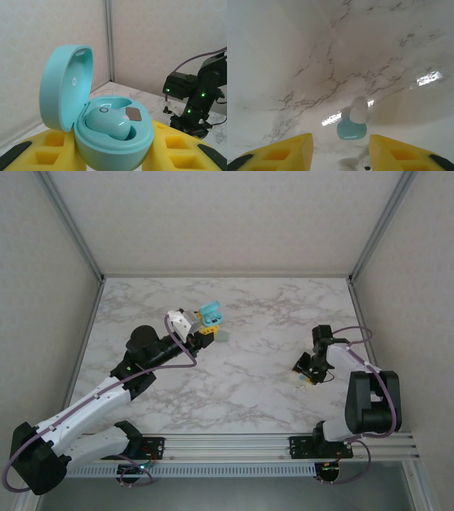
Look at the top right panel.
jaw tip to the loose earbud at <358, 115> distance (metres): 0.02
